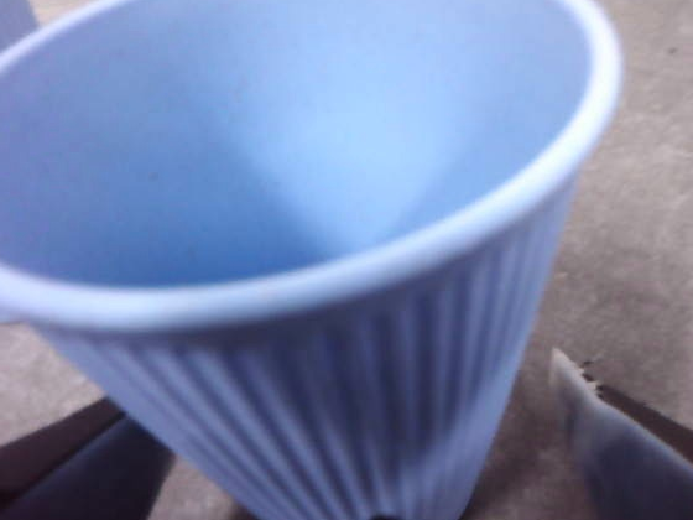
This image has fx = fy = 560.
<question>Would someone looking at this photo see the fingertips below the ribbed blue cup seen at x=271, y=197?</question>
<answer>Yes.</answer>
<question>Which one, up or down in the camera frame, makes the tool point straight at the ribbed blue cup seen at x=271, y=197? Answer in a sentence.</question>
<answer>I'd say up.</answer>
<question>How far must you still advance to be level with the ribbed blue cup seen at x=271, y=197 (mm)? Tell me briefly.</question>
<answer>5 millimeters forward.</answer>
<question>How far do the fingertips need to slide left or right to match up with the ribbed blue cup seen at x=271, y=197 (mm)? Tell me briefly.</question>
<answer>Should be 23 millimeters to the left.</answer>
